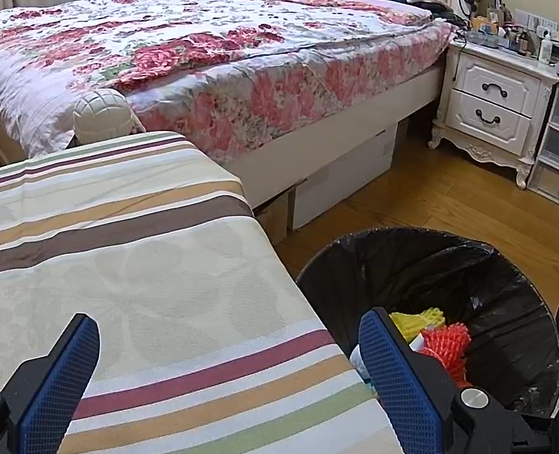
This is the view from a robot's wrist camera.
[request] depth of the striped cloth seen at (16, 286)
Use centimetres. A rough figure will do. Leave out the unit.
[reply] 23
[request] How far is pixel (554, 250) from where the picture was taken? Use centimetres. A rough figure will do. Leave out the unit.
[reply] 125
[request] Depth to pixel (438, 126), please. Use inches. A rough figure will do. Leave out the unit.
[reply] 69
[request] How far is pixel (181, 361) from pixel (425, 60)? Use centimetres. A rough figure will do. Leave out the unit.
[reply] 154
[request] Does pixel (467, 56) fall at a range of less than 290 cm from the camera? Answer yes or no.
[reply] yes
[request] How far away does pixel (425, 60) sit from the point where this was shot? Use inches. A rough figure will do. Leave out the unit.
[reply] 55
